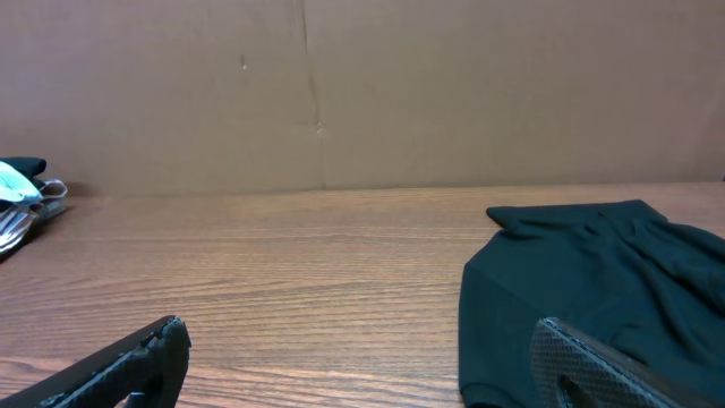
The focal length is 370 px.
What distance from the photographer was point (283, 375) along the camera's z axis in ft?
1.01

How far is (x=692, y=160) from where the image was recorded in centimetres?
57.1

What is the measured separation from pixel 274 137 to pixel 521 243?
1.340 ft

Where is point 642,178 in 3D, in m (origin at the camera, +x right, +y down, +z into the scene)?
(0.462, -0.039, 0.592)

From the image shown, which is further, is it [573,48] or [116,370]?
[573,48]

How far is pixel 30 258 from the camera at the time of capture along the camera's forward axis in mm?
513

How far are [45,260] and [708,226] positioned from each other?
2.877 ft

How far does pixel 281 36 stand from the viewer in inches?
21.01

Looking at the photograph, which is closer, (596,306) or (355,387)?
(355,387)

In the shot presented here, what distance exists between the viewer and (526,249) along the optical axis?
1.421ft

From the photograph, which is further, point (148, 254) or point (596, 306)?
point (148, 254)

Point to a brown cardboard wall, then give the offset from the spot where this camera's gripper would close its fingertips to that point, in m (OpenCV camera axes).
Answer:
(363, 91), offset (0.006, -0.205, 0.469)

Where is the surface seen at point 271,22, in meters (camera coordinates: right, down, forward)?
(-0.126, -0.259, 0.525)

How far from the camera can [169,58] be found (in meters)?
0.56

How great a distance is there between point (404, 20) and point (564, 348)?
1.698 ft

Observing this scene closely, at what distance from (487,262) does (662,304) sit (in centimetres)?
15.7

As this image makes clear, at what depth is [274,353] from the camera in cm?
33.0

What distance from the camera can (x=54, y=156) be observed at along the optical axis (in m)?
0.67
